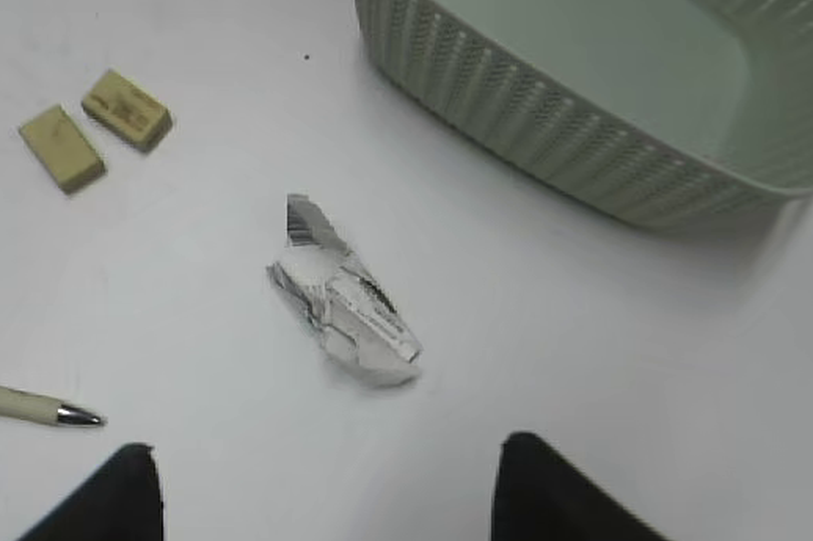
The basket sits 28.1 cm from the camera.
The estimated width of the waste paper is 3.5 cm.
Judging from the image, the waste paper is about 8.3 cm long.
